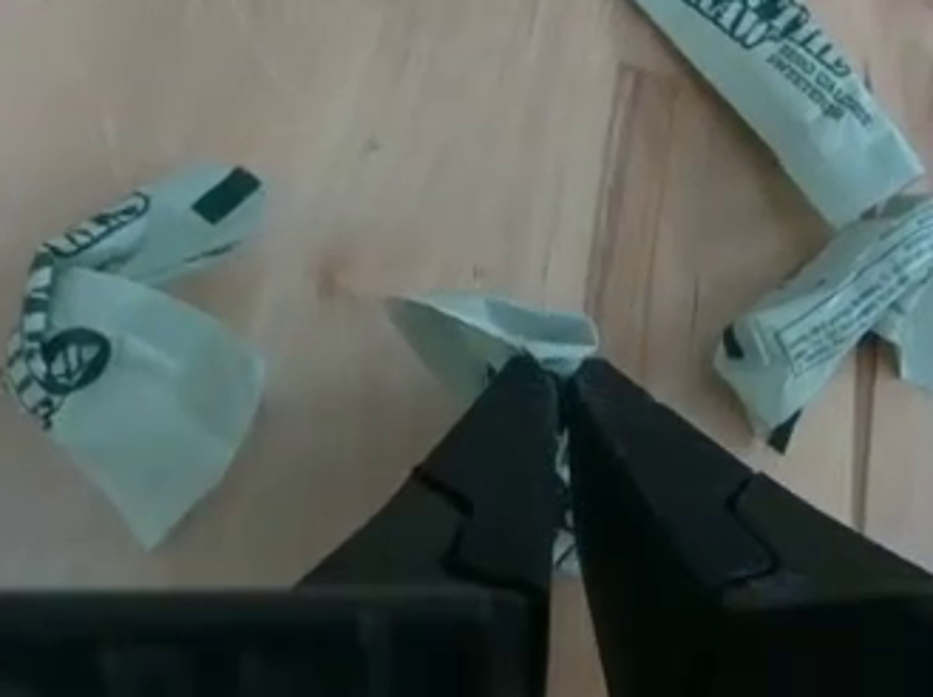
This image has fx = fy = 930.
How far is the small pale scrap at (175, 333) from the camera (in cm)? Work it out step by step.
Physical size ≈ 2.7 cm
Opposite edges: (79, 224), (251, 420)
Size in the image = √((251 - 79)² + (420 - 224)²) = 261 px
Distance from the camera = focal length × physical size / size in the image = 930 × 2.7 / 261 = 9.6 cm
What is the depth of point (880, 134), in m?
0.133
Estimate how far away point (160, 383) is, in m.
0.097
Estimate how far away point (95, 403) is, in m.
0.096
